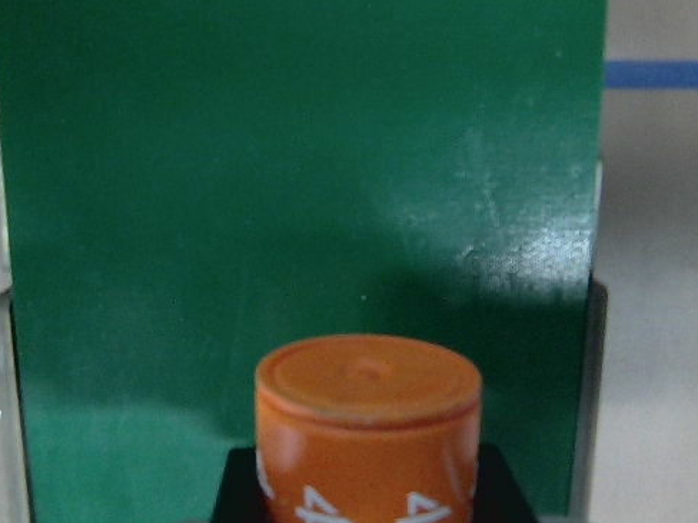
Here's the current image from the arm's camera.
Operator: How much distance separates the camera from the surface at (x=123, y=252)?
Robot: About 0.162m.
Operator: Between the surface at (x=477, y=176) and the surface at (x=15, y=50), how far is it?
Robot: About 0.114m.
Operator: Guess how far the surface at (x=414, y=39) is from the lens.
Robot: About 0.157m.
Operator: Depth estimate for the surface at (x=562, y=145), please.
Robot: About 0.167m.
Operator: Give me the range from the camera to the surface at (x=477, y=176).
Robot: About 0.166m.
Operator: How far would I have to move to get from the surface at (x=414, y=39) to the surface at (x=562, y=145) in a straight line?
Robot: About 0.046m.
